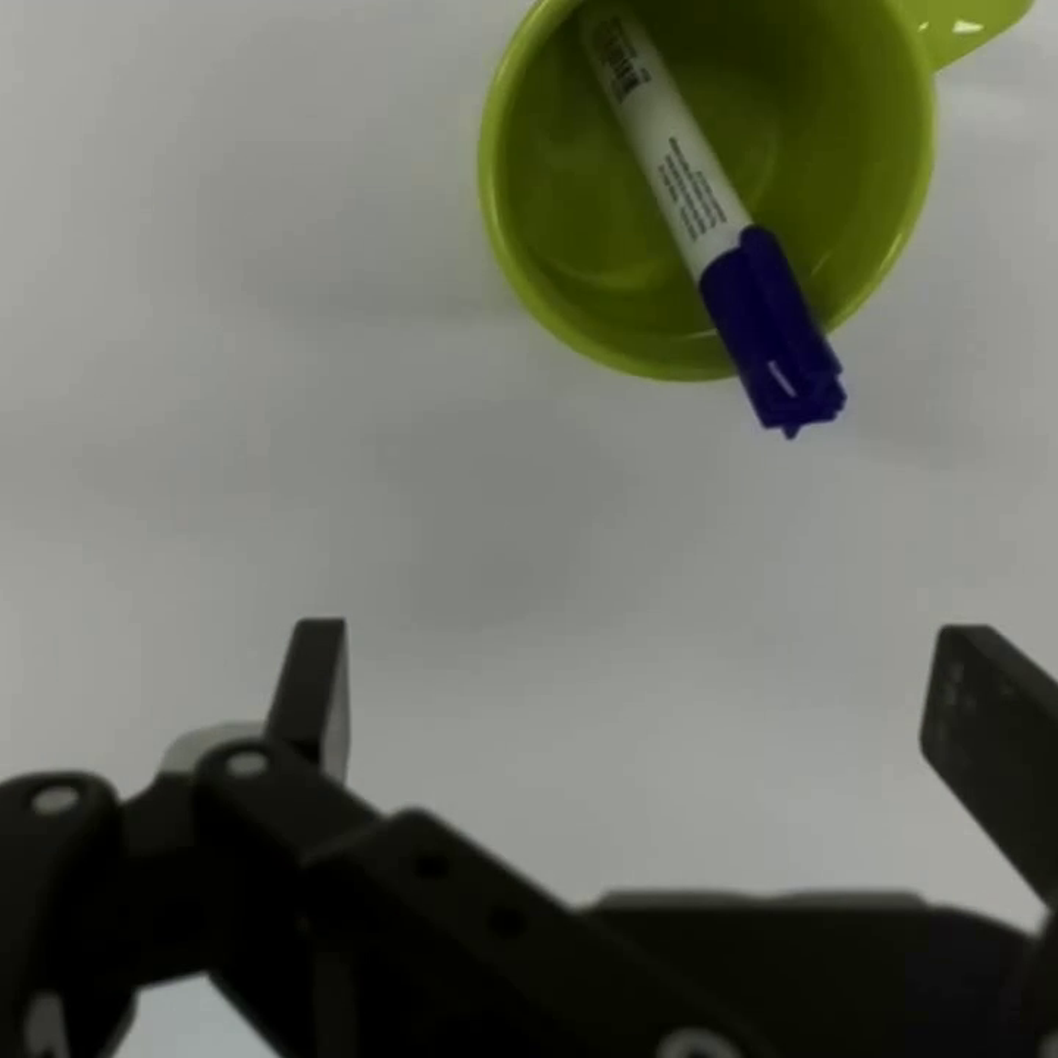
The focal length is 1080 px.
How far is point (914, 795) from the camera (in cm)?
36.4
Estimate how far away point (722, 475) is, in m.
0.323
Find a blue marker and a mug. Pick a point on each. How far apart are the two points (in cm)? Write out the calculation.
Blue marker: at (770, 335), depth ≈ 21.2 cm
Mug: at (804, 71), depth ≈ 25.1 cm
Gap in the image plane ≈ 7.2 cm
Depth gap = 25.1 - 21.2 = 3.9 cm
Total distance = √(gap in the image plane² + depth gap²) = √(7.2² + 3.9²) = 8.2 cm
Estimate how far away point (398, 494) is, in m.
0.328
